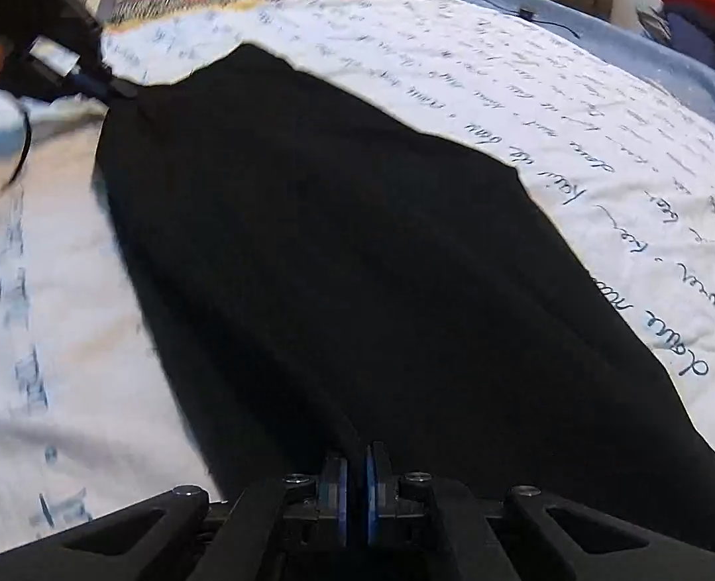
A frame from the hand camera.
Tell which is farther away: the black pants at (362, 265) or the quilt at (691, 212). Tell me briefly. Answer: That's the quilt.
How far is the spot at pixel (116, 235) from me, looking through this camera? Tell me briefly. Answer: About 24.3 cm from the camera.
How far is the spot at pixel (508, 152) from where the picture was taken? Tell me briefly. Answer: Its depth is about 34.9 cm.
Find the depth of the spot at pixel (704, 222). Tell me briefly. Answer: The spot at pixel (704, 222) sits about 31.8 cm away.
